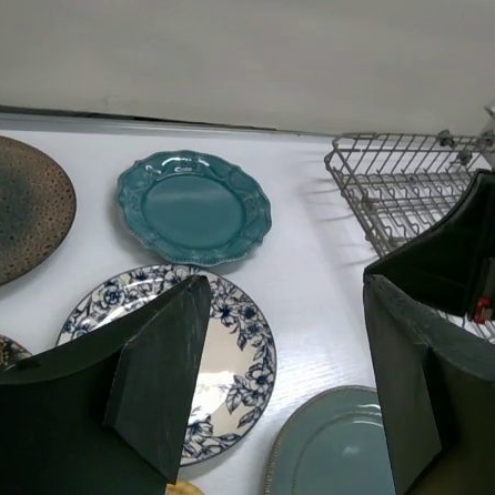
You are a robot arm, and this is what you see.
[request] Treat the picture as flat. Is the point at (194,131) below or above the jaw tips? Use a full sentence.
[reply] The point at (194,131) appears above the jaw tips in the picture.
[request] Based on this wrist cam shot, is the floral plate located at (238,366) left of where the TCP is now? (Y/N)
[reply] Y
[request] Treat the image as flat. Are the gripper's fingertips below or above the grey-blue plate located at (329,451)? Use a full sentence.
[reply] The gripper's fingertips appear above the grey-blue plate located at (329,451) in the image.
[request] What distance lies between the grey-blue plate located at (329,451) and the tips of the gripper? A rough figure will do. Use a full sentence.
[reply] Right now, the grey-blue plate located at (329,451) is 35 cm from the gripper tips.
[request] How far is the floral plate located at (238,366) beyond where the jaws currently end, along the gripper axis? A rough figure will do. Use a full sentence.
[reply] Projected onto the approach axis, the distance from the fingertips to the floral plate located at (238,366) comes to 10 cm.
